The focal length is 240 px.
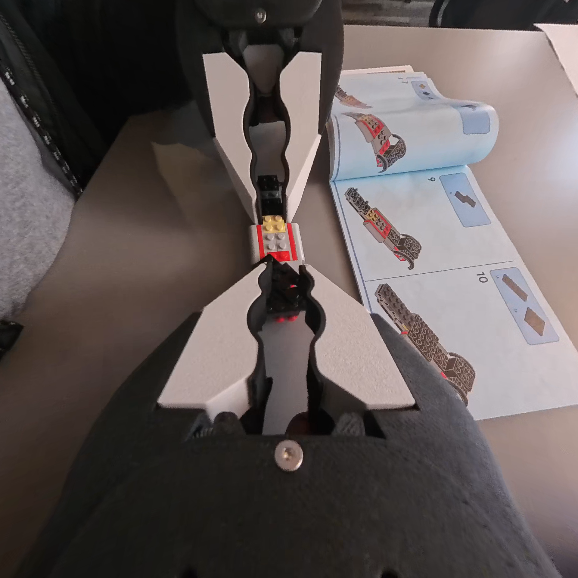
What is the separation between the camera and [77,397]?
0.15 meters

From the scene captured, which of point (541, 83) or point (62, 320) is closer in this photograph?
point (62, 320)

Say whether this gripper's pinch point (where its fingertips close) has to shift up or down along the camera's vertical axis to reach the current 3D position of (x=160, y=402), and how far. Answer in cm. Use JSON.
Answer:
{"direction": "down", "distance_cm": 4.4}

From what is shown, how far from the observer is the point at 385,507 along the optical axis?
44mm

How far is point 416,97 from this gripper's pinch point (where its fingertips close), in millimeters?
255

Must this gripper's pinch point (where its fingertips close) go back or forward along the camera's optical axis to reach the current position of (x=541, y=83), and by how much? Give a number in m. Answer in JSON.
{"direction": "forward", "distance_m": 0.117}

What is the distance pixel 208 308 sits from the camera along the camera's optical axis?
0.10 metres

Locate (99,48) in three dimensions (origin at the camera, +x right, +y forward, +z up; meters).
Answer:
(-0.171, 0.218, 0.216)

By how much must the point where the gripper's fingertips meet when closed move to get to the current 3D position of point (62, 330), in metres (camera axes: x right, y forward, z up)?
(-0.157, 0.017, -0.044)

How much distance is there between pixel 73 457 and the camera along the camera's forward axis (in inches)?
5.51

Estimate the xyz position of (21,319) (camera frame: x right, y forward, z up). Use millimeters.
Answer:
(-192, 175, -22)

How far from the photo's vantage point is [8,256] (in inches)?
6.45

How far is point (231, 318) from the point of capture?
92mm

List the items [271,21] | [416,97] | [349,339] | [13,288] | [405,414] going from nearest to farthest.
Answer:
[405,414] → [349,339] → [271,21] → [13,288] → [416,97]

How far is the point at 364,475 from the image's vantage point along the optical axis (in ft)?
0.16

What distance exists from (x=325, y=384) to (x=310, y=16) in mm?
188

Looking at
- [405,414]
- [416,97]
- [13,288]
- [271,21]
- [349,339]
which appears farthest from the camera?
[416,97]

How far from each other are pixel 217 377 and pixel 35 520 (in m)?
0.16

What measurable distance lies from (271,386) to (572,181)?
0.31 metres

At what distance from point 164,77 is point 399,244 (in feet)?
0.90

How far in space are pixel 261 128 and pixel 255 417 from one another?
0.871 feet

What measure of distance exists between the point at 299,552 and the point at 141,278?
0.632ft

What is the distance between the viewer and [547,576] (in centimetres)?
4.1

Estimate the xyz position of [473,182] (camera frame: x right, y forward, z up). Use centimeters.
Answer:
(16.2, 21.4, 9.4)

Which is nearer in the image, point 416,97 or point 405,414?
point 405,414

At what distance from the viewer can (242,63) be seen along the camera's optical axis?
155 mm

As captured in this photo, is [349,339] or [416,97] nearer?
[349,339]
